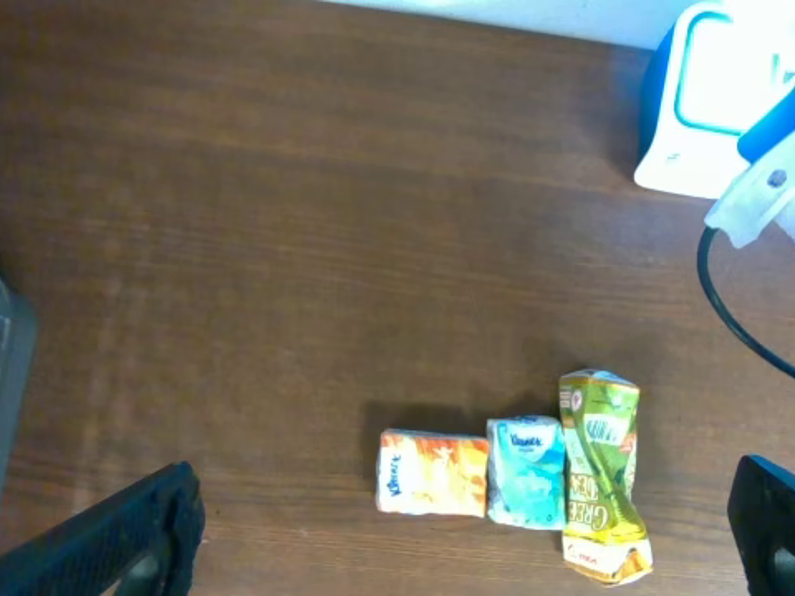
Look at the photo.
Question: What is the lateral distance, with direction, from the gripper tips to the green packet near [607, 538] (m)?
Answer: right 0.088 m

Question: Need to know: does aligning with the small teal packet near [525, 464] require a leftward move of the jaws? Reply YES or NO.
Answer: NO

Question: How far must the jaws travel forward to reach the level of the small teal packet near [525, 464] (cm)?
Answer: approx. 21.0 cm

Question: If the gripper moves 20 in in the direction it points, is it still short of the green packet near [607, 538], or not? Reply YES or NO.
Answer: NO

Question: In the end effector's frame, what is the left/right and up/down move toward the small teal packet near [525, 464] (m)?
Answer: right 0.037 m; down 0.191 m

